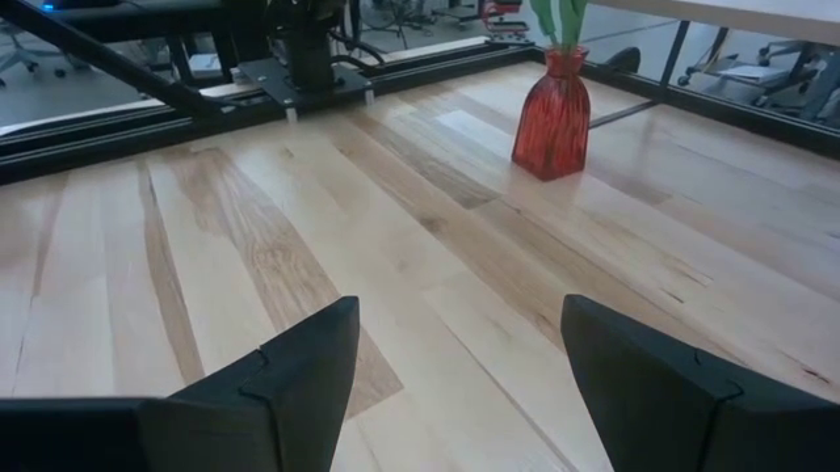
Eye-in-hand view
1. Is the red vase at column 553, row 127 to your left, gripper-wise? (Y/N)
N
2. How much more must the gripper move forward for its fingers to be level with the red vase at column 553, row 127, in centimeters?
~29.2 cm
